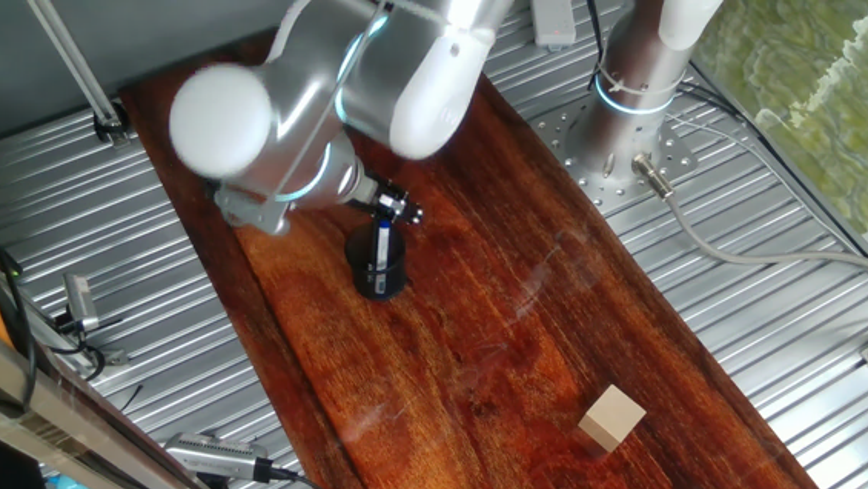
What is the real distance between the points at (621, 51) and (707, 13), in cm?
12.6
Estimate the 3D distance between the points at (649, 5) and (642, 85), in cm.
13.6
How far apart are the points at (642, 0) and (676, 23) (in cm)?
5.4
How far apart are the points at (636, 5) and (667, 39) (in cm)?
6.1
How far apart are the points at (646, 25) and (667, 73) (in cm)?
9.0
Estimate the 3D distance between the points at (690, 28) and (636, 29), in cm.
7.1
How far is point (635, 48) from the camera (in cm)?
98.4
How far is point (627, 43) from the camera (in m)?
0.990
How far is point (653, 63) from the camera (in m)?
0.989
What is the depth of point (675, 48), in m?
0.964
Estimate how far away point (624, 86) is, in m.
1.044
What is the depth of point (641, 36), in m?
0.964
